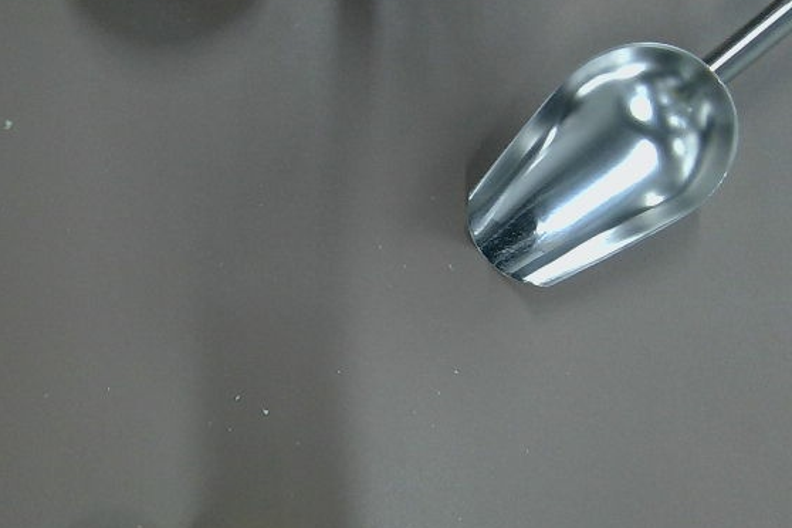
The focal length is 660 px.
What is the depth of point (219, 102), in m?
0.408
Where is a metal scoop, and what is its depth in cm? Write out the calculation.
Pixel: (629, 146)
Endpoints: (601, 54), (683, 214)
Size in the image = √((683 − 601)² + (214 − 54)²) = 180 px
True size ≈ 9.8 cm
Depth = focal length × true size / size in the image = 660 × 9.8 / 180 = 35.9 cm
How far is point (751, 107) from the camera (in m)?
0.377
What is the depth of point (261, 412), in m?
0.400
